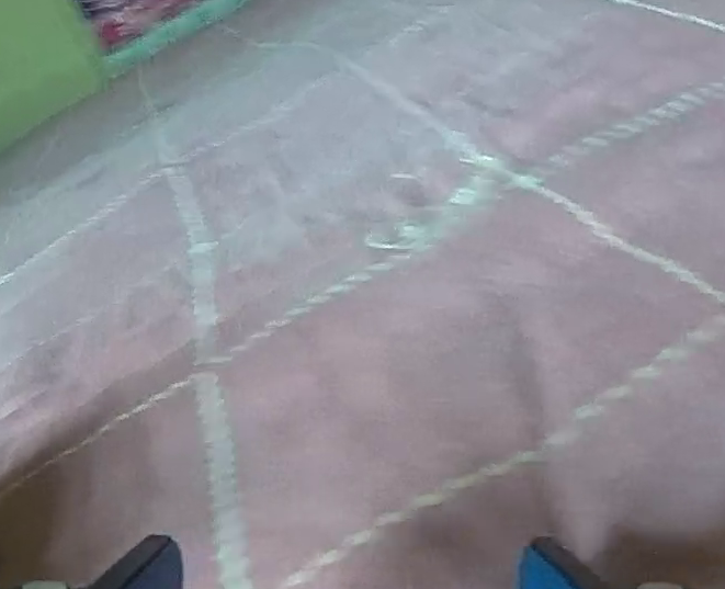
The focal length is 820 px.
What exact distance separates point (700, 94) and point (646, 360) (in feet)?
0.585

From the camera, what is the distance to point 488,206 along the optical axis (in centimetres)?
33.5

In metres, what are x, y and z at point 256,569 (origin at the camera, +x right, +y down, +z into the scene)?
(-0.029, 0.074, 0.210)

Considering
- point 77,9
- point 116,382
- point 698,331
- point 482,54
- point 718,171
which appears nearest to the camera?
point 698,331

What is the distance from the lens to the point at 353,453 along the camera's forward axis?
235 mm

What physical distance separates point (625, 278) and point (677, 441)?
0.256 ft

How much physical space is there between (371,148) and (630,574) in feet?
1.119

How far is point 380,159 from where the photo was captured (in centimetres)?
44.3

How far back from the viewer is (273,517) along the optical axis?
22.6cm

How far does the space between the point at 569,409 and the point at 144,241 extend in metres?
0.367

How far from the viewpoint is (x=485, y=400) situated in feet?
0.747

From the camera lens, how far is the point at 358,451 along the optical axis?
235 mm

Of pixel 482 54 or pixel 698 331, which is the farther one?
pixel 482 54

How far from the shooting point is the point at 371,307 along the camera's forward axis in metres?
0.308

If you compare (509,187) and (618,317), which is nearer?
(618,317)

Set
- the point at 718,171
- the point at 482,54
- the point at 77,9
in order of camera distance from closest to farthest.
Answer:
the point at 718,171 < the point at 482,54 < the point at 77,9

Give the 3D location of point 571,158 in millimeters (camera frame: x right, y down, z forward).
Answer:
(89, -59, 338)

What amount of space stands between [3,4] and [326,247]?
5.963 ft

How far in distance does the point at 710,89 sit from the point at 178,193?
368 mm

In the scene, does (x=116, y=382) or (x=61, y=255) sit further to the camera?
(x=61, y=255)

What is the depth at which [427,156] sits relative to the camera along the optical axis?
0.416 meters

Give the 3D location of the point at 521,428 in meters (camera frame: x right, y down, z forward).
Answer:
(0.042, 0.035, 0.211)

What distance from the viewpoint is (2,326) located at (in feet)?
1.699
